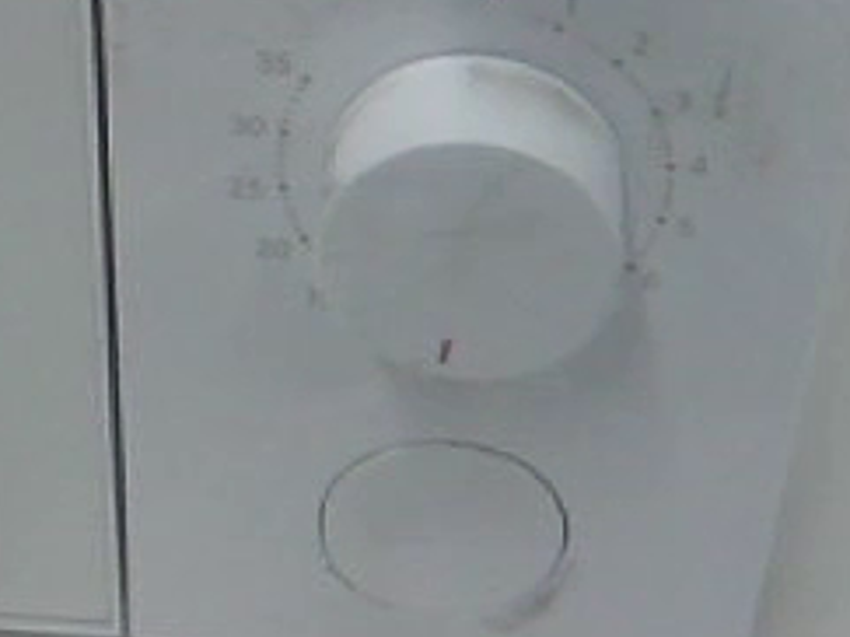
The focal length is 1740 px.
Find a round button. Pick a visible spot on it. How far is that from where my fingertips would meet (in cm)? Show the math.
Where the fingertips would meet: pixel (484, 533), depth: about 12.0 cm
Round button: pixel (438, 530), depth: about 24.9 cm
Forward = object depth - fingertip depth = 24.9 - 12.0 = 12.9 cm
Right of the fingertips: about -0.6 cm
Down from the fingertips: about 3.3 cm
Straight-line distance = sqrt(forward^2 + right^2 + down^2) = sqrt(12.9^2 + (-0.6)^2 + 3.3^2) = 13.3 cm
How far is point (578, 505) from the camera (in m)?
0.24
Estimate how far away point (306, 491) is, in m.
0.25
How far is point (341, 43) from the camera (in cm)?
20.7
